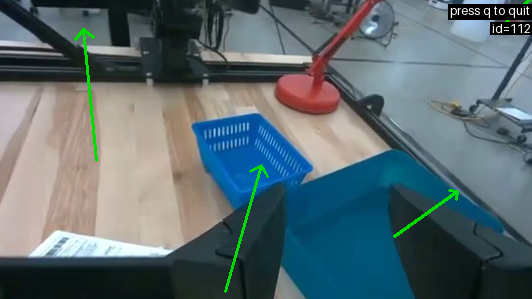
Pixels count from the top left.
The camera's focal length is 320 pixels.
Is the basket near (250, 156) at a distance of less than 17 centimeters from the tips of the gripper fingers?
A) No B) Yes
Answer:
A
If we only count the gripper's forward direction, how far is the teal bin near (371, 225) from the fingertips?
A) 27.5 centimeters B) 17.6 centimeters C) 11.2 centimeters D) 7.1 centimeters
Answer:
A
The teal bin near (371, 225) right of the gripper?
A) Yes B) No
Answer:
A
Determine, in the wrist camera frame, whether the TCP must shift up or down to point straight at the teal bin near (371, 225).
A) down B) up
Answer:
A
